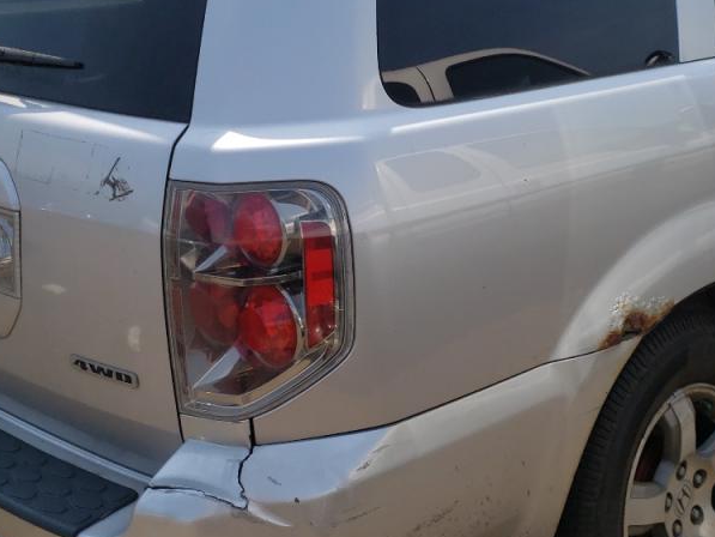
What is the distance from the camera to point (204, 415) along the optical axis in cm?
198

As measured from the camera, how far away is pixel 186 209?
190cm

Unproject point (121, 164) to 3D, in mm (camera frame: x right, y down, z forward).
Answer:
(-357, -158, 1967)

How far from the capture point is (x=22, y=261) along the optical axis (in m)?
2.15

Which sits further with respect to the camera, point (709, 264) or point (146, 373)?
point (709, 264)

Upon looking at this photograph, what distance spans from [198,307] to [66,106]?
1.43ft

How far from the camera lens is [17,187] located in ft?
6.96

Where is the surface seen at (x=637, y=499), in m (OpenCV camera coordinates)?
(0.56, 0.46, 2.54)

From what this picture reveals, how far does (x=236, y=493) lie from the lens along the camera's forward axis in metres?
1.92

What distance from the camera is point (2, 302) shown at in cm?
222

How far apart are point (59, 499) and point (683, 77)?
55.0 inches

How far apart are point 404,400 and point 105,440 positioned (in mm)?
516

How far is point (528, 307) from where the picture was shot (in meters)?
2.15

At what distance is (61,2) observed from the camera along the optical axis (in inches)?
87.9

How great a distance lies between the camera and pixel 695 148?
2.45 metres

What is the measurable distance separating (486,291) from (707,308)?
766 mm

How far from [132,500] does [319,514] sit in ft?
1.05

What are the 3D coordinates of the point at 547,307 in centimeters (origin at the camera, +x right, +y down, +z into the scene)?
(33, 7, 218)

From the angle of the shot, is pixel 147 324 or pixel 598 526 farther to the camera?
pixel 598 526

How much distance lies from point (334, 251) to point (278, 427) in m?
0.28
